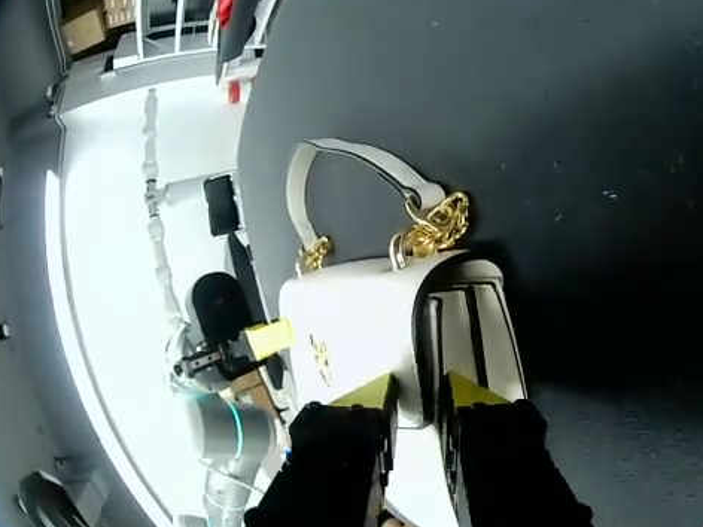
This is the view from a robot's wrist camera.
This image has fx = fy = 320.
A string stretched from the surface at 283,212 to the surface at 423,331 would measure 29.5 cm.
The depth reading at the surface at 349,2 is 15.9 cm.
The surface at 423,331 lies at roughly 10.4 cm from the camera.
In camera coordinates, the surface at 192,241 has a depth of 255.6 cm.
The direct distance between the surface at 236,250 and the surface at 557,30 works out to 136.2 cm.
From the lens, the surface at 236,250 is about 130.2 cm away.
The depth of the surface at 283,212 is 36.7 cm.
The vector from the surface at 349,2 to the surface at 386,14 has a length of 5.3 cm.
